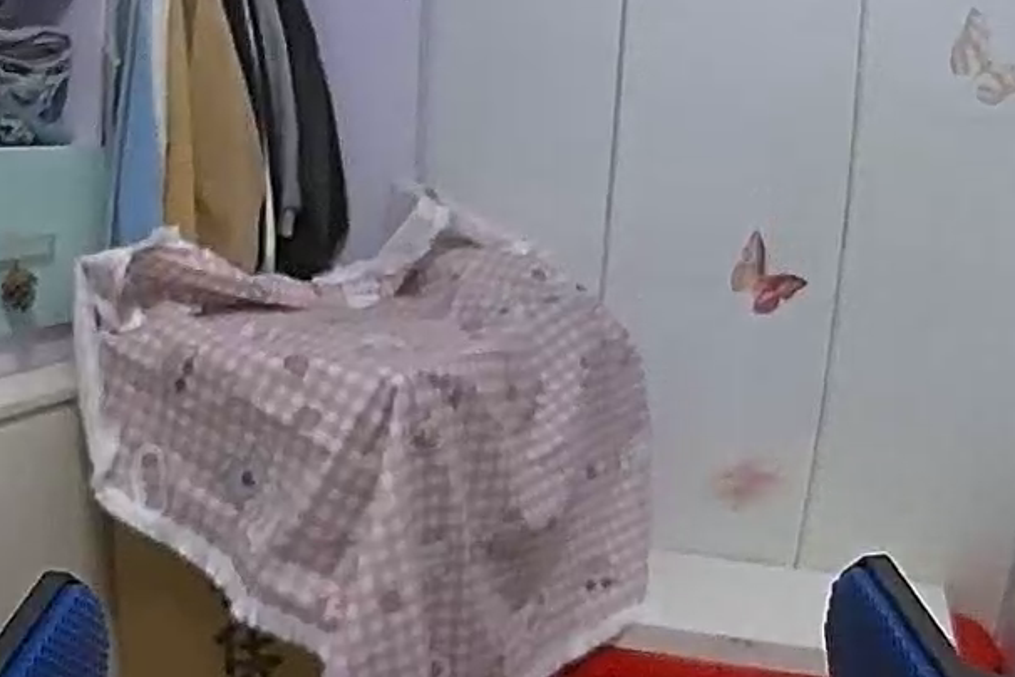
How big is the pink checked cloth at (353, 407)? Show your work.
Actual size ≈ 73.2 cm
Edges: (235, 266), (568, 663)
Size in the image = √((568 − 235)² + (663 − 266)²) = 518 px
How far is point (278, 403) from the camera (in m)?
1.13
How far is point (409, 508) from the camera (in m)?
1.08
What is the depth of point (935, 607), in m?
1.52
